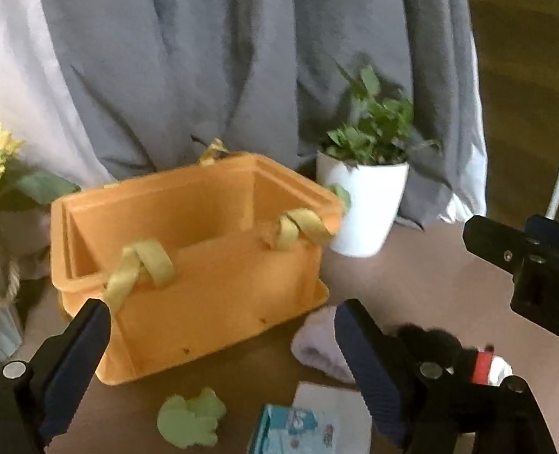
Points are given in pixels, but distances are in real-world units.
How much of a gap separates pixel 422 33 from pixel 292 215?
1.271 ft

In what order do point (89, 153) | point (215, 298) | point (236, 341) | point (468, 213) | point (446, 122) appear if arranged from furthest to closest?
point (468, 213), point (446, 122), point (89, 153), point (236, 341), point (215, 298)

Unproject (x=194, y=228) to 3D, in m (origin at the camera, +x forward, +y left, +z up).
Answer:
(0.449, 0.117, -0.003)

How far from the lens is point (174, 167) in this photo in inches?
17.81

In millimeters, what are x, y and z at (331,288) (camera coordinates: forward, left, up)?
(444, -72, -82)

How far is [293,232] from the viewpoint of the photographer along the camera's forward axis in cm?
30.1

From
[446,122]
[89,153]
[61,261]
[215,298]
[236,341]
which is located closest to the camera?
[61,261]

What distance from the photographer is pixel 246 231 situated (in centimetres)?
29.1

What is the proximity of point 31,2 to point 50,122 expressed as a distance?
183 millimetres

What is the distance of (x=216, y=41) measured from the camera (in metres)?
0.406

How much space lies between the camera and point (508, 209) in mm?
540

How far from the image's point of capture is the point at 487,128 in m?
0.532

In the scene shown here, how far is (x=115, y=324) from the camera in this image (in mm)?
246

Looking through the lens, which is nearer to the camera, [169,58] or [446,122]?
[169,58]

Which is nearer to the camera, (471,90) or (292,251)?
(292,251)

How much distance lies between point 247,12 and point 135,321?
0.398 m

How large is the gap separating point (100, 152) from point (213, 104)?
18.9cm

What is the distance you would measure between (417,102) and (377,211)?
22.1 centimetres

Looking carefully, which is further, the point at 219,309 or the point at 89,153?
the point at 89,153

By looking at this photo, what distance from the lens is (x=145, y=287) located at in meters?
0.249

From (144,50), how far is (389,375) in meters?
0.401

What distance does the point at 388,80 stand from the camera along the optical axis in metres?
0.482

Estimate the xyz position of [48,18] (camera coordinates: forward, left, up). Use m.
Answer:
(0.301, 0.297, 0.283)
